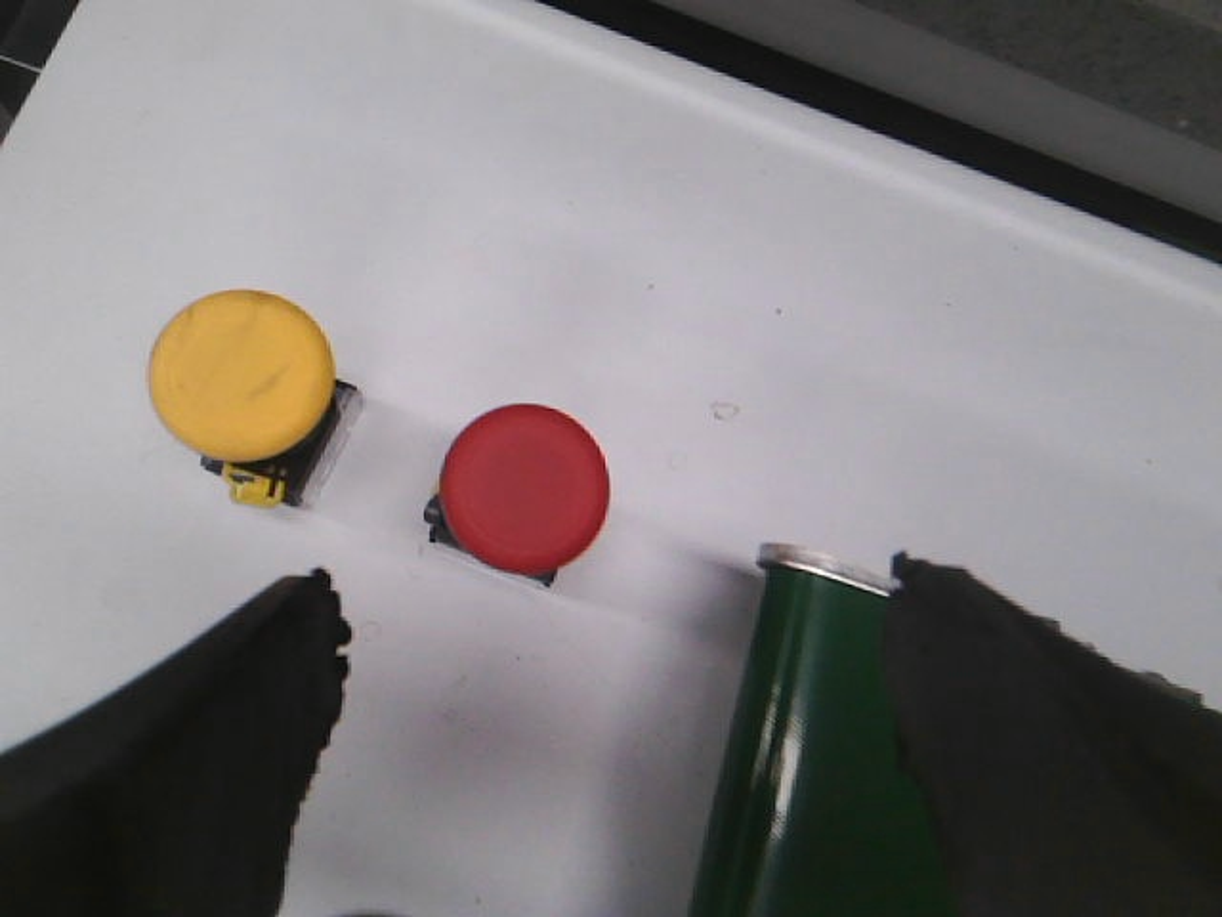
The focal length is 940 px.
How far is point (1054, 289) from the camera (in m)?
0.340
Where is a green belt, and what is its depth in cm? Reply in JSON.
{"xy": [812, 746], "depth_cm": 21.7}
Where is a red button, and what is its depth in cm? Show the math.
Location: (522, 488)
Edge pixels: (443, 459), (607, 518)
Size in the image = √((607 - 443)² + (518 - 459)²) = 174 px
Physical size ≈ 3.9 cm
Depth = focal length · physical size / size in the image = 940 · 3.9 / 174 = 21.1 cm
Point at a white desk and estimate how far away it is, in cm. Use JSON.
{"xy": [800, 287], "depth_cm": 32.0}
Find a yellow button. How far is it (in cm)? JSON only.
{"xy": [245, 373], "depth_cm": 20.6}
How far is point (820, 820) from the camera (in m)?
0.214
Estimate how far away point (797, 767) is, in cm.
21.6
